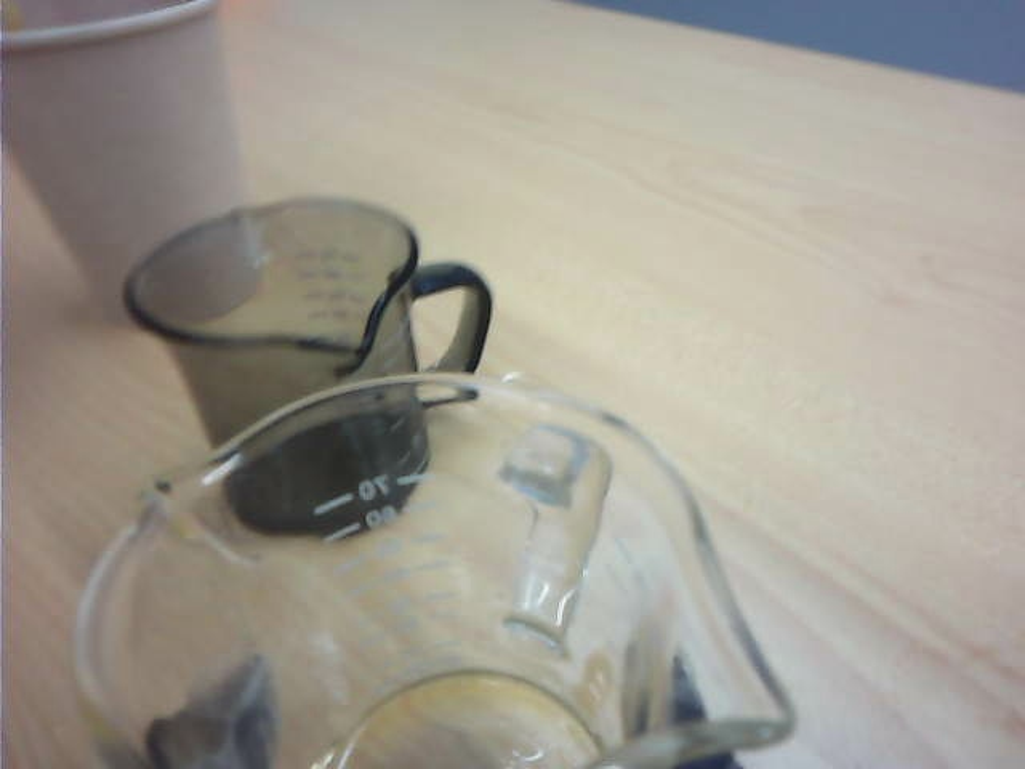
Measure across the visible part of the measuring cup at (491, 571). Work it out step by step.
Actual size ≈ 14.3 cm
Opposite edges: (93, 571), (721, 571)
Apparent size = 721 − 93 = 628 px
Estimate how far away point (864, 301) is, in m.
0.24
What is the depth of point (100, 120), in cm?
19.4
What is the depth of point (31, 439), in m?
0.20
